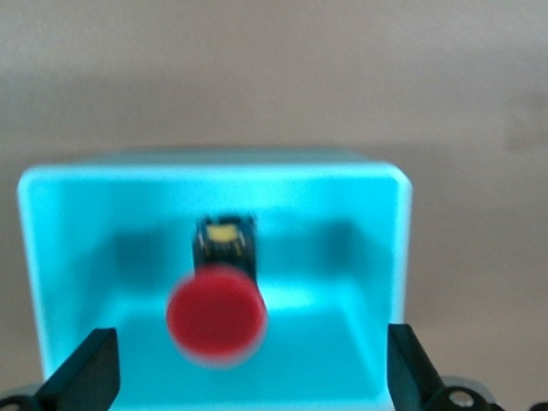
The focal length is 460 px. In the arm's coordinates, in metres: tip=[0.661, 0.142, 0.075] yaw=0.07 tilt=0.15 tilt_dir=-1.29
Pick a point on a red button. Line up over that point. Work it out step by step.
Red button: pixel (216, 315)
Going straight down, the gripper lands at: (255, 333)
Offset right in the image ≈ -0.015 m
Offset up in the image ≈ 0.007 m
Image right, in the arm's axes = (cos(yaw), sin(yaw)) = (cos(0.07), sin(0.07)) = (0.998, 0.070)
Image up, in the arm's axes = (-sin(yaw), cos(yaw)) = (-0.070, 0.998)
Move = offset right × image right + offset up × image up = -0.015 × (0.998, 0.070) + 0.007 × (-0.070, 0.998) = (-0.015, 0.006) m
Goal = tip + move = (0.661, 0.142) + (-0.015, 0.006) = (0.646, 0.148) m
Length of the move = √((-0.015)² + 0.006²) = 0.016 m
Lined up to begin with (within 0.02 m)? 0.016 < 0.02, so yes
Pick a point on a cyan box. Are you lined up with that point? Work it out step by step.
Cyan box: pixel (109, 221)
Going straight down, the gripper lands at: (255, 333)
Offset right in the image ≈ -0.078 m
Offset up in the image ≈ 0.017 m
Image right, in the arm's axes = (cos(yaw), sin(yaw)) = (cos(0.07), sin(0.07)) = (0.998, 0.070)
Image up, in the arm's axes = (-sin(yaw), cos(yaw)) = (-0.070, 0.998)
Move = offset right × image right + offset up × image up = -0.078 × (0.998, 0.070) + 0.017 × (-0.070, 0.998) = (-0.079, 0.012) m
Goal = tip + move = (0.661, 0.142) + (-0.079, 0.012) = (0.582, 0.154) m
Length of the move = √((-0.079)² + 0.012²) = 0.080 m
Lined up (within 0.02 m)? 0.080 ≥ 0.02, so no
